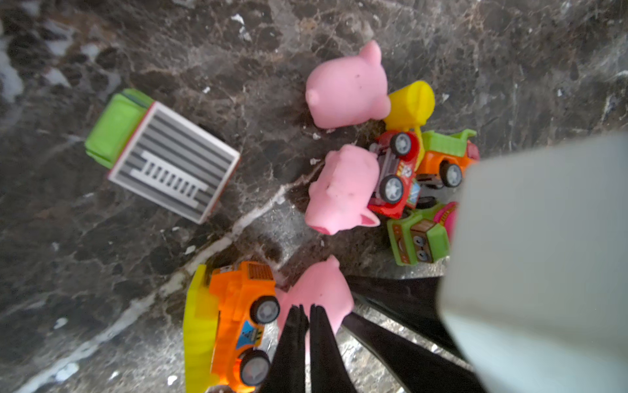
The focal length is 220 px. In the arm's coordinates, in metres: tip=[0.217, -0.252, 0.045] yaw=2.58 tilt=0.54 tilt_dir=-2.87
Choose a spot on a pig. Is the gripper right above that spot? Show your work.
Pig: at (318, 289)
Going straight down, the gripper lands at: (293, 291)
Error right in the picture: about 0.011 m
Error up in the picture: about 0.002 m
Picture right, in the arm's axes = (cos(yaw), sin(yaw)) = (cos(2.58), sin(2.58)) = (-0.846, 0.533)
Picture up, in the arm's axes = (-sin(yaw), cos(yaw)) = (-0.533, -0.846)
Move = error right * picture right + error up * picture up = 0.011 * (-0.846, 0.533) + 0.002 * (-0.533, -0.846) = (-0.010, 0.004) m
New position = tip + move = (0.217, -0.252) + (-0.010, 0.004) = (0.207, -0.248) m
Distance to move = sqrt((-0.010)^2 + 0.004^2) = 0.011 m
Lined up (within 0.02 m)? 0.011 < 0.02, so yes
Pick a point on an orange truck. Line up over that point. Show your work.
Orange truck: at (237, 316)
Going straight down, the gripper lands at: (293, 291)
Error right in the picture: about -0.028 m
Error up in the picture: about 0.004 m
Picture right, in the arm's axes = (cos(yaw), sin(yaw)) = (cos(2.58), sin(2.58)) = (-0.846, 0.533)
Picture up, in the arm's axes = (-sin(yaw), cos(yaw)) = (-0.533, -0.846)
Move = error right * picture right + error up * picture up = -0.028 * (-0.846, 0.533) + 0.004 * (-0.533, -0.846) = (0.022, -0.018) m
New position = tip + move = (0.217, -0.252) + (0.022, -0.018) = (0.239, -0.270) m
Distance to move = sqrt(0.022^2 + (-0.018)^2) = 0.028 m
Already lined up (within 0.02 m)? 0.028 >= 0.02, so no
